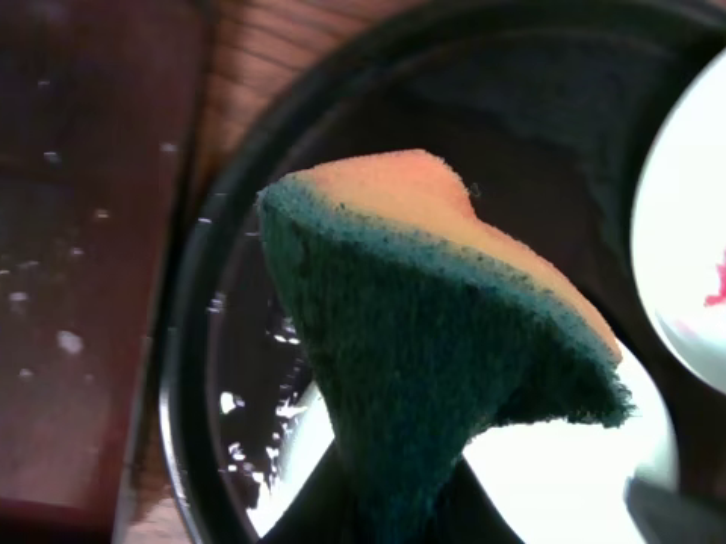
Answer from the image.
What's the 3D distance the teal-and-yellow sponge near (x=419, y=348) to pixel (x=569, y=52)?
20.3cm

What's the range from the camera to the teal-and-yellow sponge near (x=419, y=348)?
6.4cm

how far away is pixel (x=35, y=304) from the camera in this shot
22.1cm

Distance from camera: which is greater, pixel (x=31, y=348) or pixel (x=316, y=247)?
pixel (x=31, y=348)

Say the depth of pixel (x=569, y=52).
21.4cm

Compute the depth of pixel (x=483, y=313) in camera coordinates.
6.2cm

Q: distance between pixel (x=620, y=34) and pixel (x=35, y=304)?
28.2cm

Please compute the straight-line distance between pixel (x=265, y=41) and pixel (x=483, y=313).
19.4cm

